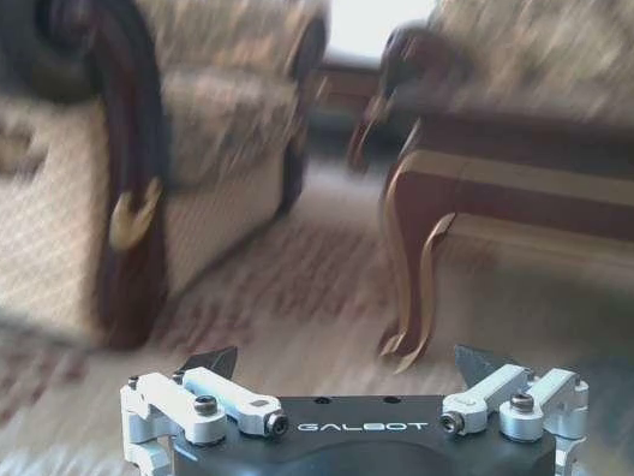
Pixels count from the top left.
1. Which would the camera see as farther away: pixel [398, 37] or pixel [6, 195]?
Pixel [398, 37].
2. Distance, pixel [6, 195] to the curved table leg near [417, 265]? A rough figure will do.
70 cm.
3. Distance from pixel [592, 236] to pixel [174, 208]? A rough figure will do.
74 cm.
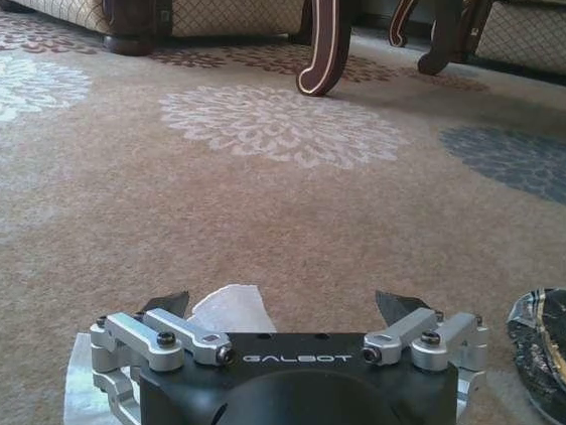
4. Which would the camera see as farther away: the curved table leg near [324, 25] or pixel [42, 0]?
Pixel [42, 0].
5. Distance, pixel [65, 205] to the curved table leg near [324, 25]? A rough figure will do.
67 cm.
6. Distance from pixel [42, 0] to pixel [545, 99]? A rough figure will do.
155 cm.
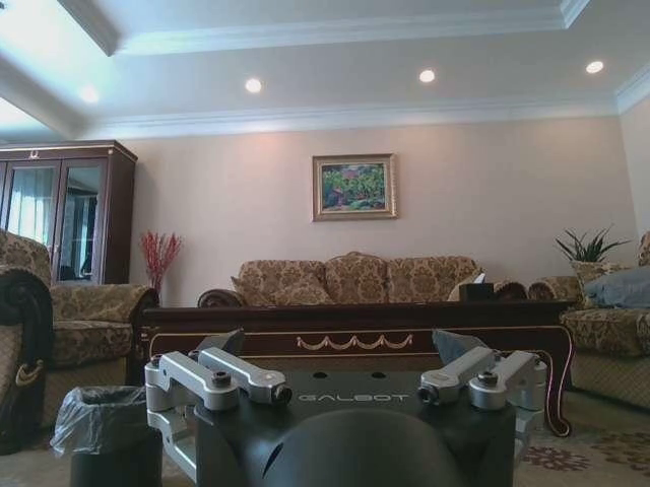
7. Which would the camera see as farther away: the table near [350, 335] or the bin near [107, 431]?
The table.
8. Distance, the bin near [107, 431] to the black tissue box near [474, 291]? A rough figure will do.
146 cm.
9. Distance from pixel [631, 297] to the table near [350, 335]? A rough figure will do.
142 cm.
